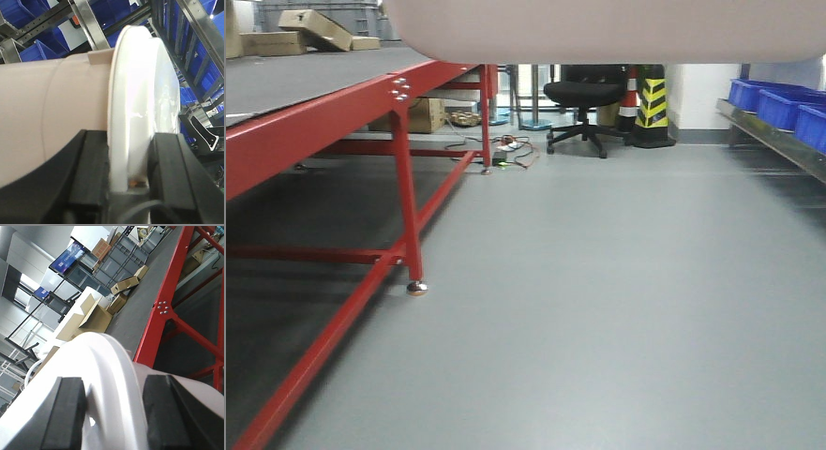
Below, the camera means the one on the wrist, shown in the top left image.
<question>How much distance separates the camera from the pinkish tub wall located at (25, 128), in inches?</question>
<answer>5.3</answer>
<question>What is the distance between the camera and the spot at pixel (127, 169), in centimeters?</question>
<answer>10.0</answer>
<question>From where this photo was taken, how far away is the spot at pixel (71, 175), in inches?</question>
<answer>3.2</answer>
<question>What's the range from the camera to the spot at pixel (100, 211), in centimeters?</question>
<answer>7.4</answer>
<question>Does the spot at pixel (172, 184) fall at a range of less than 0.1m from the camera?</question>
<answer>Yes</answer>
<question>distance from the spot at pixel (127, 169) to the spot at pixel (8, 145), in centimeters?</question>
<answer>6.7</answer>
